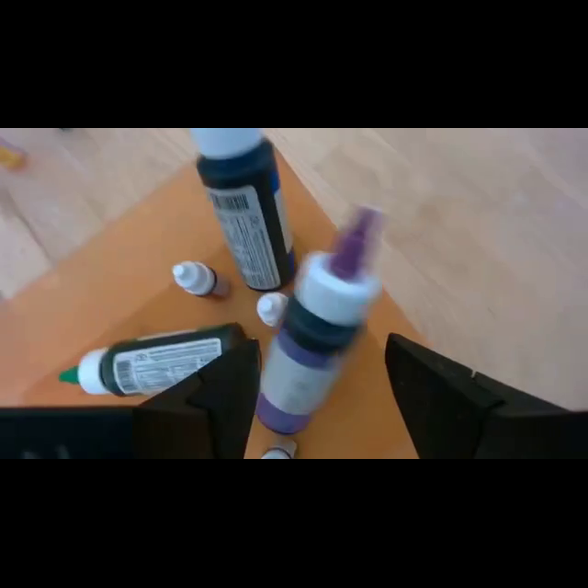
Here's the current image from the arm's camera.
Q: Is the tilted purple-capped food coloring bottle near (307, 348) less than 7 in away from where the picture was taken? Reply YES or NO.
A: YES.
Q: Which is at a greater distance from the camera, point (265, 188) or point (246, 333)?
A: Point (246, 333).
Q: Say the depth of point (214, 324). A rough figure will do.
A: 7 in.
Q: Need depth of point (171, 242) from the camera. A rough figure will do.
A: 8 in.
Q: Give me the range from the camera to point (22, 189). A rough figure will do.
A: 9 in.
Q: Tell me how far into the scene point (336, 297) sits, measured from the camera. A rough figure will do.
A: 4 in.
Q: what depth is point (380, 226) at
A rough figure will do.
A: 7 in.
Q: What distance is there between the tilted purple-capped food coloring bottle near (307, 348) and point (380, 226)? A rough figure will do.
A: 4 in.
